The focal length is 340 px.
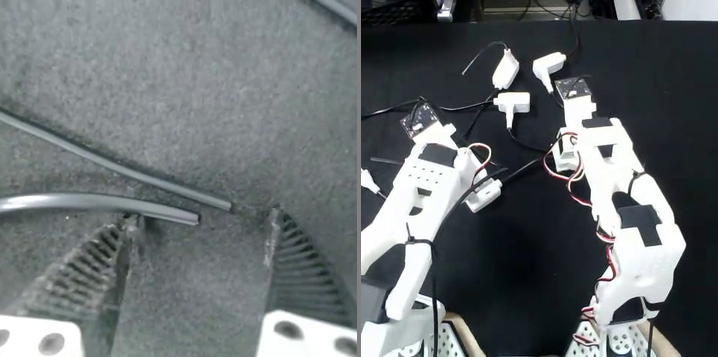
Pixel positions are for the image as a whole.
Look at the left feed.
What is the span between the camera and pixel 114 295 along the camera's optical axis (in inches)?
3.77

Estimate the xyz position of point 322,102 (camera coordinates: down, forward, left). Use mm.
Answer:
(-25, 115, -48)

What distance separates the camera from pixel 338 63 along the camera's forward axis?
0.111 meters

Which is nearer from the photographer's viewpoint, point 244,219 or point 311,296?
point 311,296

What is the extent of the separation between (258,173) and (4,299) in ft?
0.364

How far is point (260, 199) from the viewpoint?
0.405 ft

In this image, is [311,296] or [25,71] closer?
[311,296]

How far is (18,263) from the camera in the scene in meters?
0.130

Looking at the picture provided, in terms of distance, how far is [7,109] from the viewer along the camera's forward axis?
113 millimetres

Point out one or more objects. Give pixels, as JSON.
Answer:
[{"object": "black cable", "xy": [82, 203]}]

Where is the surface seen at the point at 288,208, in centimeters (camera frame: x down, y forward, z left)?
(1.1, 12.5, -4.0)

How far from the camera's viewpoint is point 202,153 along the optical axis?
11.8cm

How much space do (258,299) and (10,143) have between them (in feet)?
0.357

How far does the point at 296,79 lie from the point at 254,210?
47mm

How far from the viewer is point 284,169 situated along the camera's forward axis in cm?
12.1

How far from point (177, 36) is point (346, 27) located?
5.4 cm

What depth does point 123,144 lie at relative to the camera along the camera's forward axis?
11.7 centimetres
